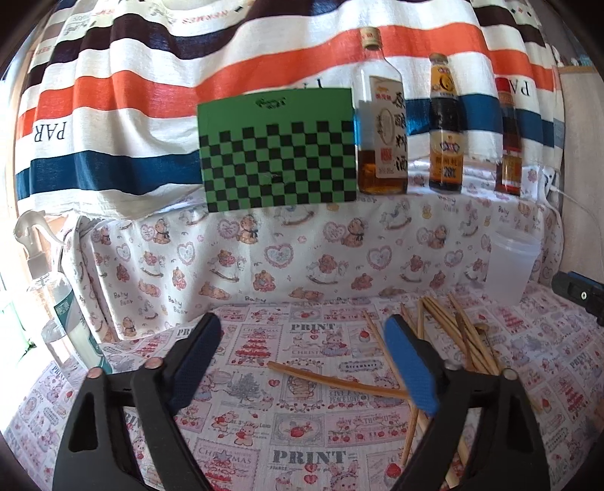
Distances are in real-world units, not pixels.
The distance of the point at x=255, y=348 from the point at x=291, y=101 is about 27.2 cm.
Looking through the camera, the point at x=405, y=253 is about 30.0 cm away.
The camera is separated from the point at x=291, y=101 by 20.6 cm.
In camera coordinates, the point at x=338, y=81 has a depth of 27.7 cm.
As the crow flies, the point at x=337, y=308 to the point at x=405, y=253 is 12.2 cm.
